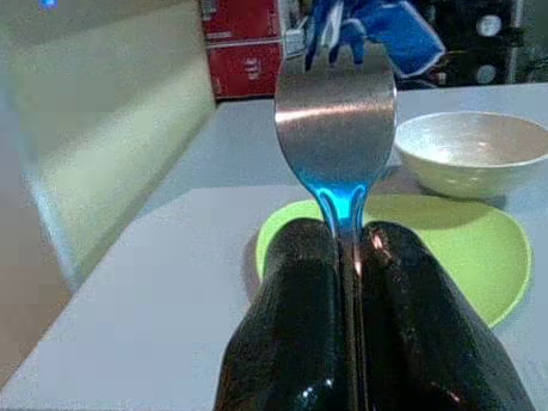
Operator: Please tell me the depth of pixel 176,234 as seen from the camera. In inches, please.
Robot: Roughly 19.2 inches
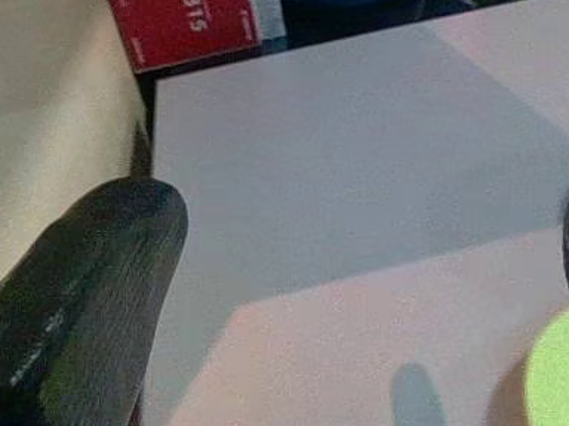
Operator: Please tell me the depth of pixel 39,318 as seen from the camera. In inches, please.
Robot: Roughly 2.6 inches
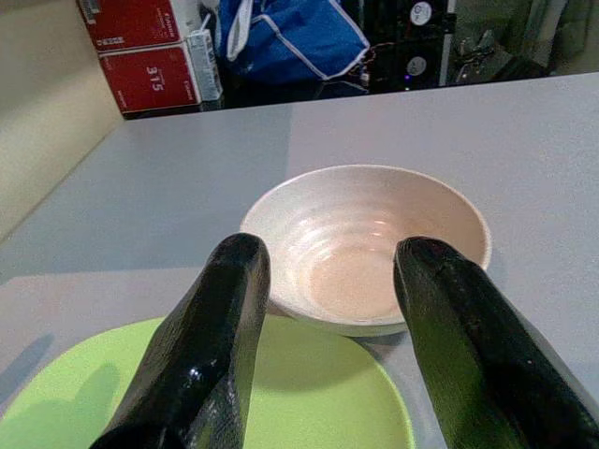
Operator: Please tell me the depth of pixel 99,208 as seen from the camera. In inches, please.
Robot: Roughly 16.8 inches
